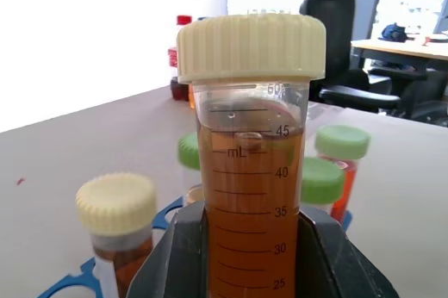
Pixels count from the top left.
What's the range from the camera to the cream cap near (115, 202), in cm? 14.5
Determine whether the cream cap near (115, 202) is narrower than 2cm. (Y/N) N
